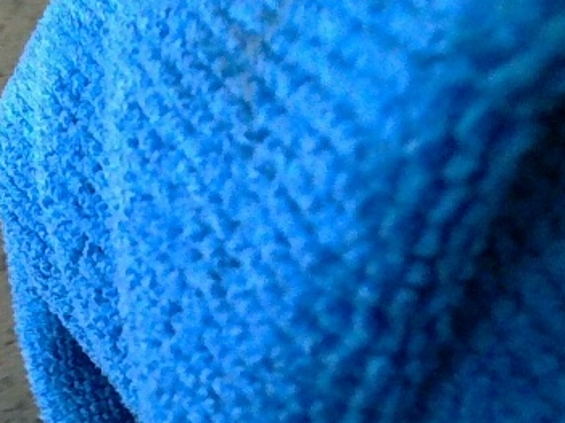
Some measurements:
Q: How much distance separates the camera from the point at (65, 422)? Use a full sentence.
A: Relative to the camera, the point at (65, 422) sits at a depth of 0.097 metres.
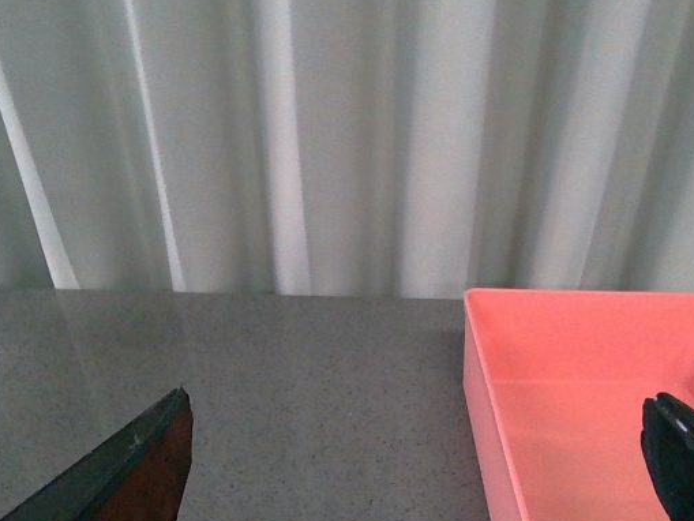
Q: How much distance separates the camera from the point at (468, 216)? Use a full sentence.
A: Relative to the camera, the point at (468, 216) sits at a depth of 0.645 metres.
